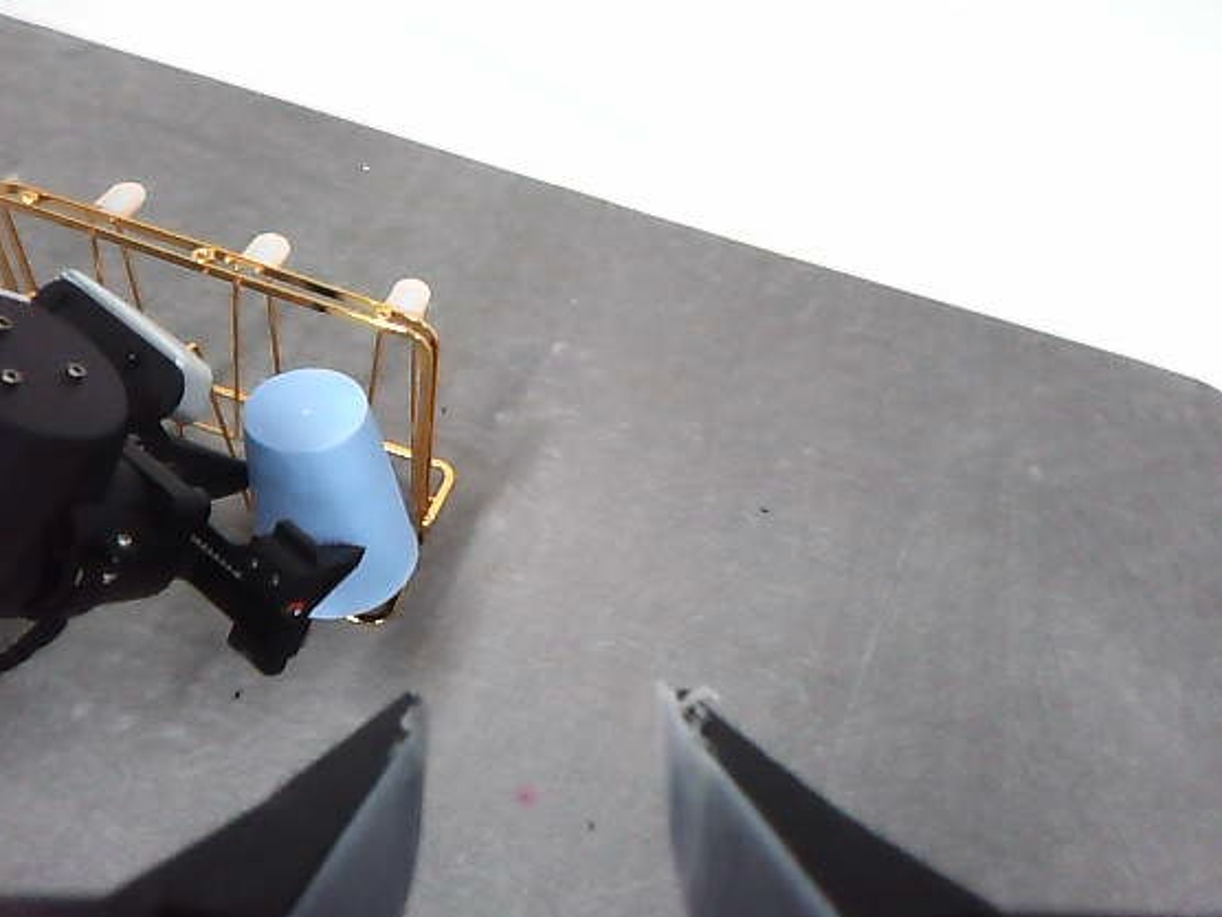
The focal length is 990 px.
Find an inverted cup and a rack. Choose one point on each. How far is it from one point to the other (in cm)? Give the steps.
Inverted cup: at (330, 506), depth ~ 45.2 cm
Rack: at (218, 258), depth ~ 46.1 cm
Gap across the image ~ 12.7 cm
Depth gap = 46.1 - 45.2 = 0.9 cm
Total distance = sqrt(gap across the image**2 + depth gap**2) = sqrt(12.7**2 + 0.9**2) = 12.7 cm
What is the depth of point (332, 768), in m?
0.102
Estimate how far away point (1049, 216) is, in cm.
74.9
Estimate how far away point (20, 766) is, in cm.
47.0
